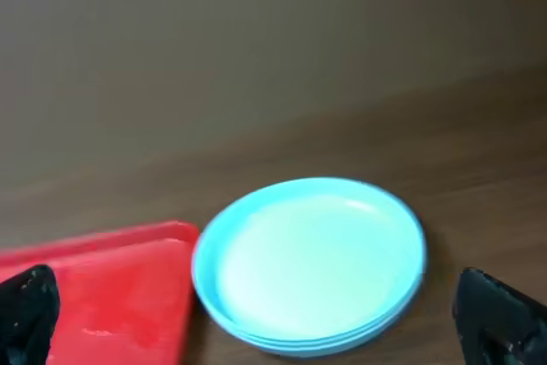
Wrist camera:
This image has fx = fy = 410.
[request] Would you need to slide right to line up with the red tray at 122,270?
[reply] No
[request] Tool tip moves 7 inches along its heading. Still short of the red tray at 122,270 afterwards?
[reply] Yes
